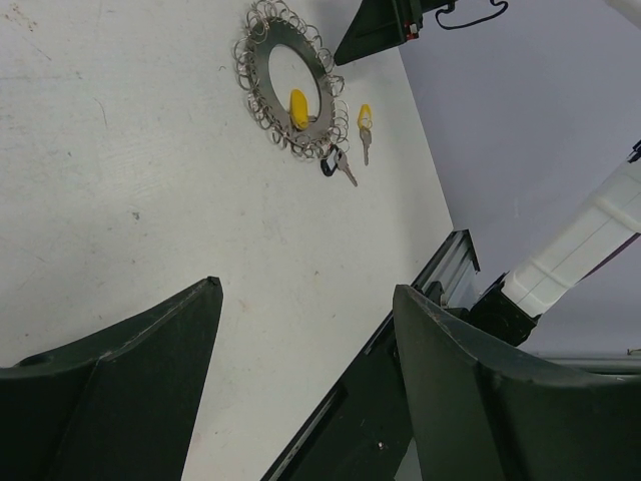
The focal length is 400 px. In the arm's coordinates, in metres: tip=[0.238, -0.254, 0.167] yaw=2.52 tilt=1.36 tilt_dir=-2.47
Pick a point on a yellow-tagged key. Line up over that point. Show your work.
Yellow-tagged key: pixel (298, 115)
Going straight down, the gripper lands at: (115, 322)
Offset right in the image: about 0.141 m
Offset up in the image: about 0.228 m
Image right, in the arm's axes = (cos(yaw), sin(yaw)) = (cos(2.52), sin(2.52)) = (-0.813, 0.582)
Image up, in the arm's axes = (-sin(yaw), cos(yaw)) = (-0.582, -0.813)
Move = offset right * image right + offset up * image up = 0.141 * (-0.813, 0.582) + 0.228 * (-0.582, -0.813) = (-0.247, -0.103) m
Target = tip + move = (0.238, -0.254) + (-0.247, -0.103) = (-0.009, -0.357) m
Distance to move = sqrt((-0.247)^2 + (-0.103)^2) = 0.268 m
Already lined up (within 0.02 m)? 0.268 >= 0.02, so no
